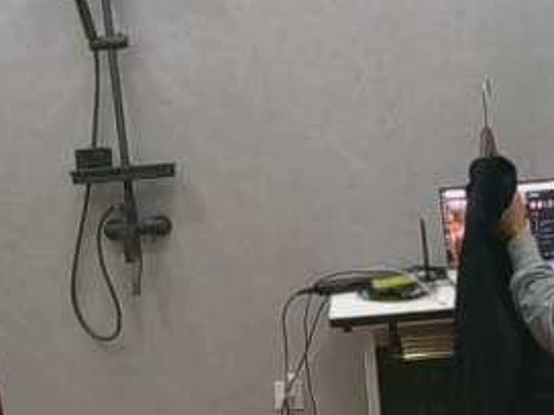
> How far does the black garment at [489, 316] lie from the point of view of this shot, in centimeters? No need to be exact. Don't use digits.
one hundred thirty-five centimetres
> Work out how far the point at [223, 200] is from the black garment at [489, 316]. In centimeters, please. No need to be exact. Don't use digits.
one hundred twenty-one centimetres
> Please tell me the depth of the point at [318, 25] as seen from the camera. In centimeters, please. No need to be exact. Don't use digits.
two hundred thirty-five centimetres
> For this image, determine the depth of the point at [62, 302]. In centimeters, please. No need to be exact. Don't use digits.
two hundred forty-nine centimetres
> ok so the point at [522, 409] and the point at [180, 204], which one is further away from the camera in this shot
the point at [180, 204]
> How far away does the point at [396, 55] sit from the point where this was shot, in centimeters? No need to be exact. Don't use digits.
two hundred thirty-three centimetres
